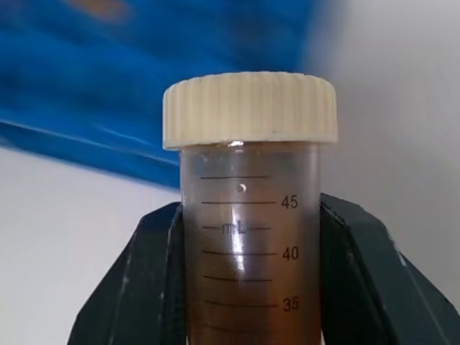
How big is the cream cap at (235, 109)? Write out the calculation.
True span ≈ 3.3 cm
Opposite edges: (164, 112), (334, 105)
Span in the image = √((334 − 164)² + (112 − 105)²) = 170 px
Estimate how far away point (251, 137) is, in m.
0.076
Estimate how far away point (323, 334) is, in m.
0.085
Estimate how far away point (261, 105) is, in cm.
7.6
